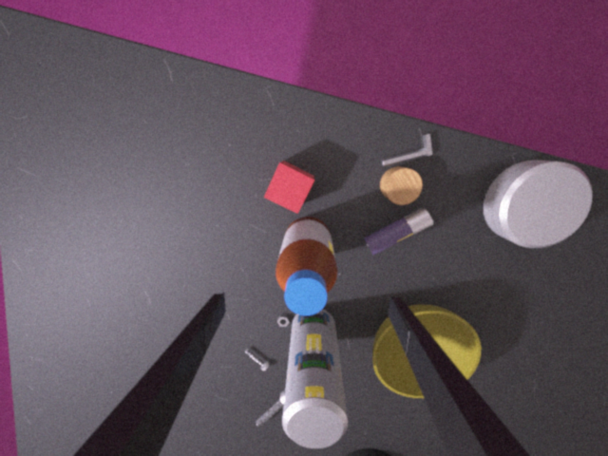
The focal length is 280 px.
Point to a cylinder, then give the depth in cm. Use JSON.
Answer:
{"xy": [401, 185], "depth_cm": 27.4}

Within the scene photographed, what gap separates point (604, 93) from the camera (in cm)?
89.6

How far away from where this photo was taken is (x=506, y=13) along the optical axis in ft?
2.755

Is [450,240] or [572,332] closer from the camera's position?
[450,240]

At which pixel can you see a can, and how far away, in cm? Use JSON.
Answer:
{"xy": [314, 383], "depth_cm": 23.1}

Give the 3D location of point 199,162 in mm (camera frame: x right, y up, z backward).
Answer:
(-110, 69, -295)

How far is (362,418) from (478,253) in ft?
0.914

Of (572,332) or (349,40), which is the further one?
(349,40)

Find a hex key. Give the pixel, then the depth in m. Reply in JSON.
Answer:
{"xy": [411, 154], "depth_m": 0.280}

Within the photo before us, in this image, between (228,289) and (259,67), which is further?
(259,67)

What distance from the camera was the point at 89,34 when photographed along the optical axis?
0.860 feet

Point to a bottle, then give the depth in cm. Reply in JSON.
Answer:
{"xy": [306, 265], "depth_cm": 21.0}

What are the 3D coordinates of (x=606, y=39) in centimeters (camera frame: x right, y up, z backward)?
(92.9, 57.9, -85.3)

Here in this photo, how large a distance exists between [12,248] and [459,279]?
1.737ft

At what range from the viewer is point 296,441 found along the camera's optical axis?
0.226 metres

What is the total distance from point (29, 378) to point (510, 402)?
0.665m

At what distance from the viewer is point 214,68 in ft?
0.880

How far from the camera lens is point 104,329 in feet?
1.182

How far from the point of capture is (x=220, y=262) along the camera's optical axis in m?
0.328

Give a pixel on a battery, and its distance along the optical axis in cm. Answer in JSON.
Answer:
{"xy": [399, 231], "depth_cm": 29.0}

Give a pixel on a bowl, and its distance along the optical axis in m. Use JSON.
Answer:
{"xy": [446, 334], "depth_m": 0.337}

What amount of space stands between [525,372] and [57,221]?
607mm

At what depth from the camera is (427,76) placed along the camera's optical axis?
895 millimetres
